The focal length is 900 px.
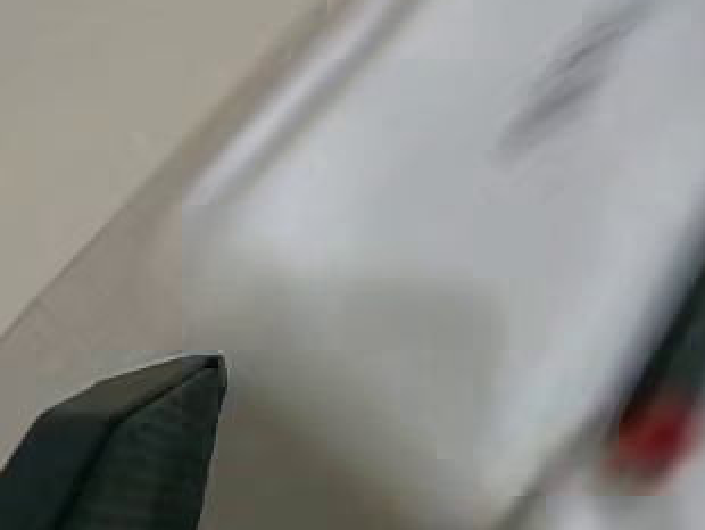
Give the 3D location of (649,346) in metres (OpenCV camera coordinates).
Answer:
(0.067, 0.018, 0.195)

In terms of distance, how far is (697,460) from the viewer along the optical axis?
0.18 metres

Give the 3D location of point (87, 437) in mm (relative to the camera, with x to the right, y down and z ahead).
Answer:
(-21, 14, 74)

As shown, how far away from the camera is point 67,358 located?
10.53 inches

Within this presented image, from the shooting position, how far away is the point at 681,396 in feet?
0.62

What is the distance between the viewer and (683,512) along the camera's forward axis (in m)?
0.18

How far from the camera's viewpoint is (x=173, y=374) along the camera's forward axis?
9.3 centimetres

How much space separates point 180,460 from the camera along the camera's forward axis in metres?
0.09

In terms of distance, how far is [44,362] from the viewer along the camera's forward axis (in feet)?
0.89

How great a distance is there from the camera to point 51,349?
10.70 inches

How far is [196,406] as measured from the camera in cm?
9.6
